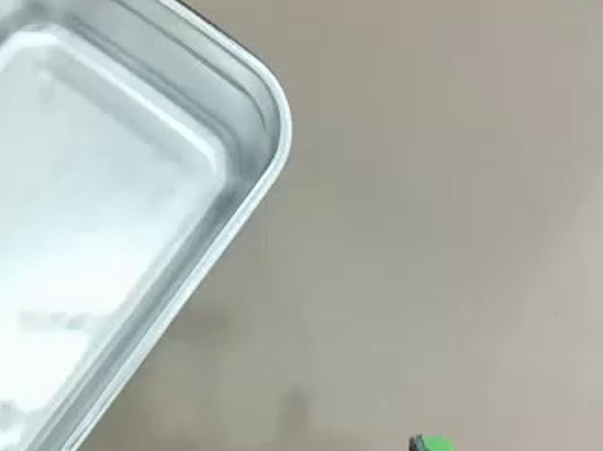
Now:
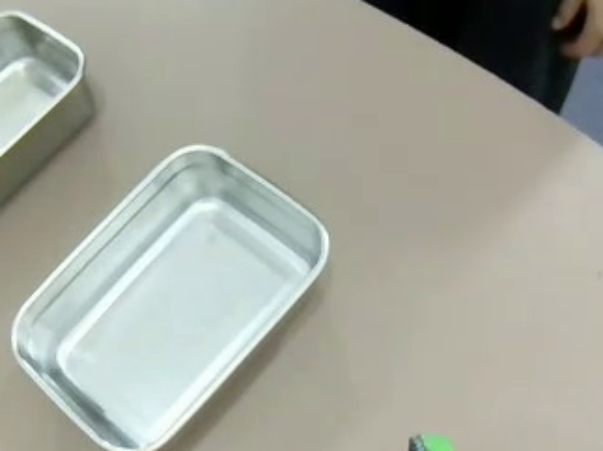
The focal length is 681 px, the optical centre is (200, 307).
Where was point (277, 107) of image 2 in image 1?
out of view
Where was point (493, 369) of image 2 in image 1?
[506, 313]
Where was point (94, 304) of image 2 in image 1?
out of view
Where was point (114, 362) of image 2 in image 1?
out of view
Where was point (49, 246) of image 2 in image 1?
out of view
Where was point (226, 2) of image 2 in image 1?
out of view
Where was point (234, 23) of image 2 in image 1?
out of view
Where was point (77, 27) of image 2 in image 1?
out of view
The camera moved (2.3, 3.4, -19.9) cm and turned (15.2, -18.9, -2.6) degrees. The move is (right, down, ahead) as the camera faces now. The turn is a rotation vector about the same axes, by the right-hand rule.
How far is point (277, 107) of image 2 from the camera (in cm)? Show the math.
Match in image 1: out of view, so can't triangulate
Depth by eye ≈ 49.8 cm
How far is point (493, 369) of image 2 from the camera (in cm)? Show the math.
Match in image 1: (506, 313)
Lens distortion: too large to triangulate
Depth by eye ≈ 40.1 cm
